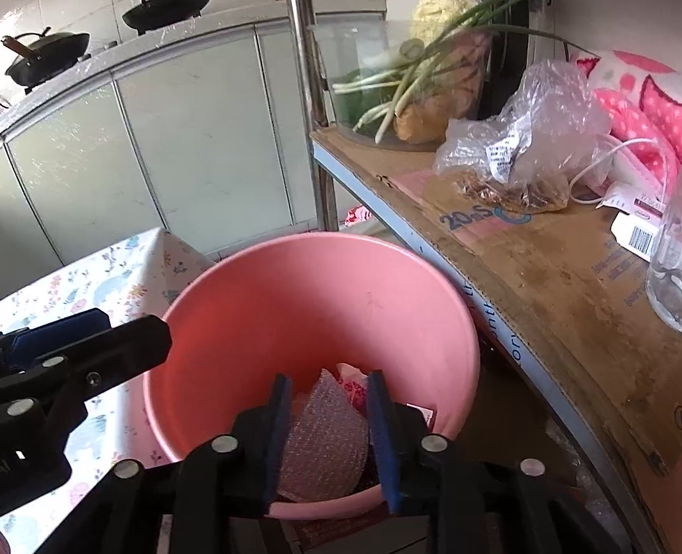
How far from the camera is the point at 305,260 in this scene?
0.968 ft

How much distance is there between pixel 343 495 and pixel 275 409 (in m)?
0.23

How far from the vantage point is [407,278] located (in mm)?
267

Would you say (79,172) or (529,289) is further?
(79,172)

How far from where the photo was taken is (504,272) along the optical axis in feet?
0.64

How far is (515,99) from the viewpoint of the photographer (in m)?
0.20

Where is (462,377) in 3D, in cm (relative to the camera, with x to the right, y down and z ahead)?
(7.2, 5.9, 18.2)

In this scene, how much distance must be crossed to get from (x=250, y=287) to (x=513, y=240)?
0.22 m

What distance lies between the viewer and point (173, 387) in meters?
0.21

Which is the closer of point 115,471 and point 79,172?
point 115,471

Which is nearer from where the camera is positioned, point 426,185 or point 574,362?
point 574,362

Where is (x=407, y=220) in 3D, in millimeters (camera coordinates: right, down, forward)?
(55, -47, 272)

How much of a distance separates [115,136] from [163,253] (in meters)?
0.66

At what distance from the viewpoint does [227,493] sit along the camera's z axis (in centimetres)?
6.0

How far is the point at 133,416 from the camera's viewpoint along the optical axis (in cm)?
17.2

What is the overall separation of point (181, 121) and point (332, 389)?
0.81m

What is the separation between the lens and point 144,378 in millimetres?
185

